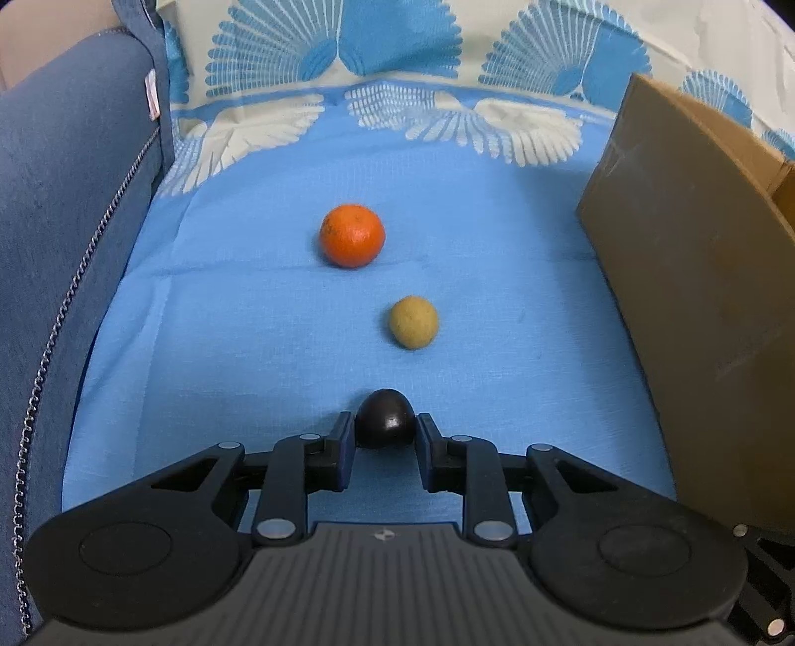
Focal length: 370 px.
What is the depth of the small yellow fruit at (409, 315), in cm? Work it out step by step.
Physical span ≈ 2.7 cm
Endpoints: (400, 300), (428, 343)
Span in the image = √((428 - 400)² + (343 - 300)²) = 51 px
Depth = focal length × physical span / span in the image = 370 × 2.7 / 51 = 19.6 cm
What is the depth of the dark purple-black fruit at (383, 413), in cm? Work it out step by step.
Physical span ≈ 2.3 cm
Endpoints: (380, 389), (387, 446)
Span in the image = √((387 - 380)² + (446 - 389)²) = 57 px
Depth = focal length × physical span / span in the image = 370 × 2.3 / 57 = 14.9 cm
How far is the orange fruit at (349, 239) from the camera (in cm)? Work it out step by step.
Physical span ≈ 3.8 cm
Endpoints: (337, 265), (365, 208)
Span in the image = √((365 - 337)² + (265 - 208)²) = 64 px
Depth = focal length × physical span / span in the image = 370 × 3.8 / 64 = 22.0 cm
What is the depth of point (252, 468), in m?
0.09
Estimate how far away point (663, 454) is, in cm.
16.7
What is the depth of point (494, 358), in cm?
19.8
